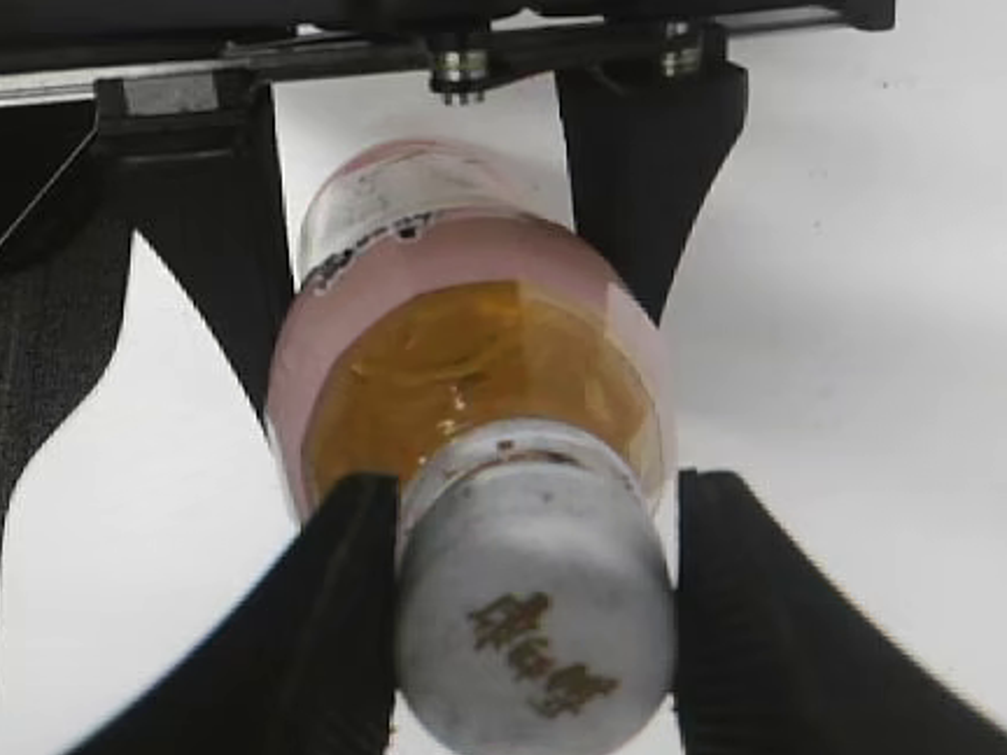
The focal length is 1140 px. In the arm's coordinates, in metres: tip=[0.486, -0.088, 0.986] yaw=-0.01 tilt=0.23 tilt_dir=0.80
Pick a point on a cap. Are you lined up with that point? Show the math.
Cap: pixel (532, 621)
Where the gripper would land: (542, 564)
Gap right in the picture ~ -0.002 m
Gap up in the picture ~ -0.002 m
Picture right, in the arm's axes = (cos(yaw), sin(yaw)) = (cos(-0.01), sin(-0.01)) = (1.000, -0.010)
Picture up, in the arm's axes = (-sin(yaw), cos(yaw)) = (0.010, 1.000)
Move = gap right * picture right + gap up * picture up = -0.002 * (1.000, -0.010) + (-0.002) * (0.010, 1.000) = (-0.002, -0.002) m
Target = tip + move = (0.486, -0.088) + (-0.002, -0.002) = (0.484, -0.090) m
Distance to move = sqrt((-0.002)**2 + (-0.002)**2) = 0.003 m
Lined up (within 0.02 m)? 0.003 < 0.02, so yes
